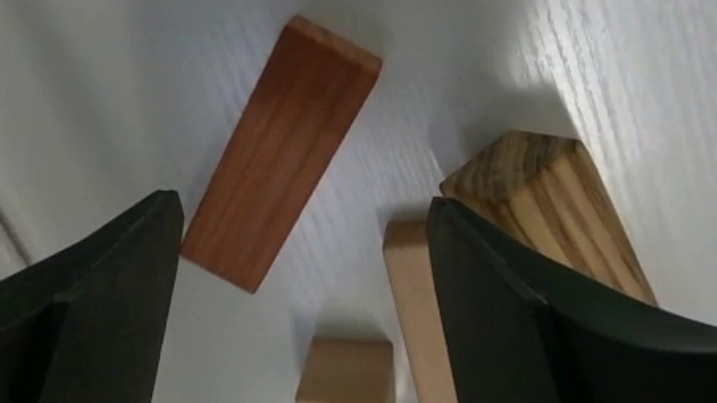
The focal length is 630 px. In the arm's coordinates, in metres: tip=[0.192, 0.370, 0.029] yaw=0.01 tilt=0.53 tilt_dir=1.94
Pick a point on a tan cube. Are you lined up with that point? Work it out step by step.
Tan cube: at (348, 384)
Spot straight below the gripper: (324, 151)
Gap right in the image ≈ 0.008 m
Gap up in the image ≈ -0.082 m
Image right, in the arm's axes = (cos(yaw), sin(yaw)) = (cos(0.01), sin(0.01)) = (1.000, 0.010)
Image up, in the arm's axes = (-sin(yaw), cos(yaw)) = (-0.010, 1.000)
Move = gap right · image right + gap up · image up = 0.008 · (1.000, 0.010) + (-0.082) · (-0.010, 1.000) = (0.009, -0.082) m
Target = tip + move = (0.192, 0.370) + (0.009, -0.082) = (0.201, 0.288) m
Length of the move = √(0.009² + (-0.082)²) = 0.082 m
Lined up (within 0.02 m)? 0.082 ≥ 0.02, so no
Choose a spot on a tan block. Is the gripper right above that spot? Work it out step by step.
Tan block: at (406, 254)
Spot straight below the gripper: (324, 151)
Gap right in the image ≈ 0.025 m
Gap up in the image ≈ -0.033 m
Image right, in the arm's axes = (cos(yaw), sin(yaw)) = (cos(0.01), sin(0.01)) = (1.000, 0.010)
Image up, in the arm's axes = (-sin(yaw), cos(yaw)) = (-0.010, 1.000)
Move = gap right · image right + gap up · image up = 0.025 · (1.000, 0.010) + (-0.033) · (-0.010, 1.000) = (0.025, -0.033) m
Target = tip + move = (0.192, 0.370) + (0.025, -0.033) = (0.217, 0.337) m
Length of the move = √(0.025² + (-0.033)²) = 0.041 m
Lined up (within 0.02 m)? 0.041 ≥ 0.02, so no
